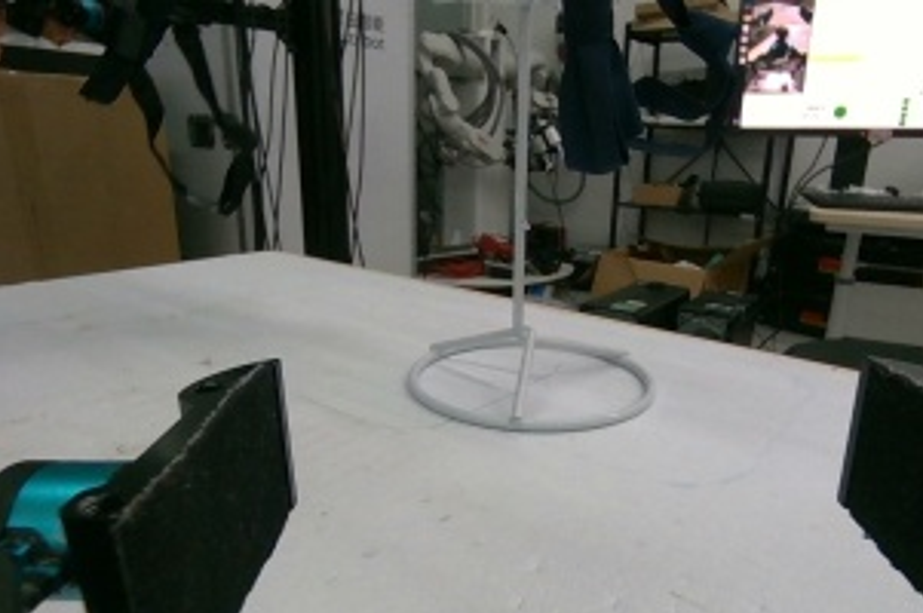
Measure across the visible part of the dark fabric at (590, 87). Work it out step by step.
True span ≈ 2.8 cm
Edges: (562, 87), (630, 87)
Span in the image = 630 − 562 = 68 px
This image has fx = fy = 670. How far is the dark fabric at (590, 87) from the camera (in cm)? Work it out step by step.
Distance from the camera = focal length × true span / span in the image = 670 × 2.8 / 68 = 27.6 cm
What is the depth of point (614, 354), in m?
0.415
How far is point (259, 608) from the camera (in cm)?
19.7
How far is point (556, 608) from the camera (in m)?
0.200
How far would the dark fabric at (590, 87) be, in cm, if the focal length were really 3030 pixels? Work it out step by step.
Distance from the camera = focal length × true span / span in the image = 3030 × 2.8 / 68 = 124.8 cm
